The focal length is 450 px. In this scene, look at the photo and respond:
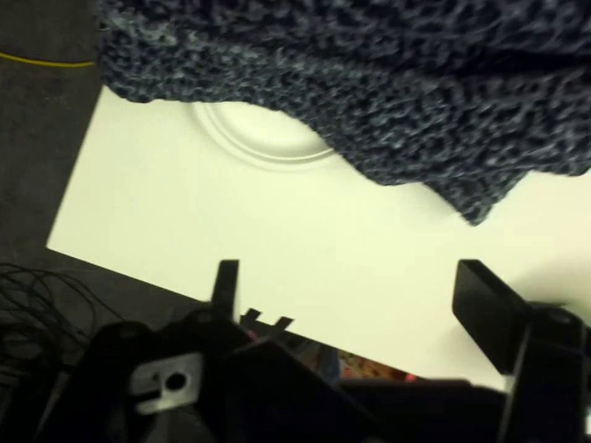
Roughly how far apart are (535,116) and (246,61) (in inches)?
7.85

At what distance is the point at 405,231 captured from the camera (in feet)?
1.617

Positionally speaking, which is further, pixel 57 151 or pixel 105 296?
pixel 105 296

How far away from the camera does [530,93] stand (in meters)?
0.277

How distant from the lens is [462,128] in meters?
0.337

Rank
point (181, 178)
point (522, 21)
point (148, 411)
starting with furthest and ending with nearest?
1. point (181, 178)
2. point (522, 21)
3. point (148, 411)

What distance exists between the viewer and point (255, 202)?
0.451m

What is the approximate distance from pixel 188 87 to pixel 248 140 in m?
0.082

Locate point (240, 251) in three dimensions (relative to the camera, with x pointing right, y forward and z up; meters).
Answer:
(-0.061, 0.492, -0.033)

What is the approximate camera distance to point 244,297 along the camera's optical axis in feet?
1.769

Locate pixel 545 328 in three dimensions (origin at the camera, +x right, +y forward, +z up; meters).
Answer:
(0.061, 0.116, -0.026)

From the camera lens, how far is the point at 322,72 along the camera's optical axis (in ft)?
1.006

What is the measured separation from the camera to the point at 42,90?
1145 millimetres

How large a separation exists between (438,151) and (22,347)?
6.382 feet

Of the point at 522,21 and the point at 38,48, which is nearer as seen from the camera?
the point at 522,21

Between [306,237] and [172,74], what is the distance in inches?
9.15

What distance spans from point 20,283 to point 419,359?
147.6 centimetres

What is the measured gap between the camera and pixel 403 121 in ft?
1.115

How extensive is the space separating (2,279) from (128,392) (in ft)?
5.832

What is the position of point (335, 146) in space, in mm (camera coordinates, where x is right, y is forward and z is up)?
(34, 386, 64)

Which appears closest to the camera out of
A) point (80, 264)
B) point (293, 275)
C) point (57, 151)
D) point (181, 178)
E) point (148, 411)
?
point (148, 411)

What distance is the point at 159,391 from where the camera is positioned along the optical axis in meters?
0.111

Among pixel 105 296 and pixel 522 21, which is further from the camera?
pixel 105 296
